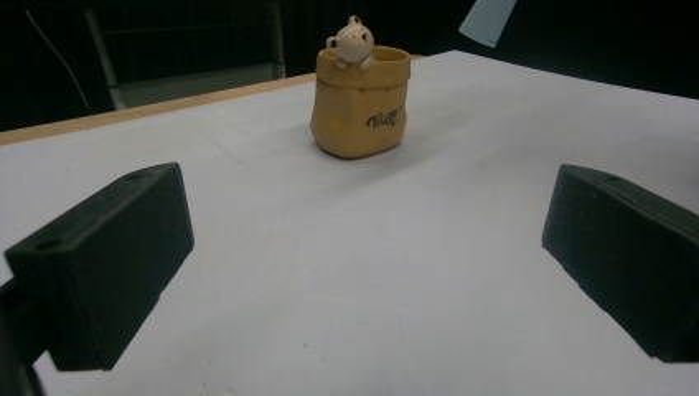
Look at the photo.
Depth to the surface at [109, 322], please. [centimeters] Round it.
Roughly 6 cm.

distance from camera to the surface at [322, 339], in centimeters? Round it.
Roughly 16 cm.

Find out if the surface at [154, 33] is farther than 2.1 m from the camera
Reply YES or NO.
NO.

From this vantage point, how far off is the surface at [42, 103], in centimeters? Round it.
Roughly 126 cm.

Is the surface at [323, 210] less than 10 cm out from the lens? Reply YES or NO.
NO.

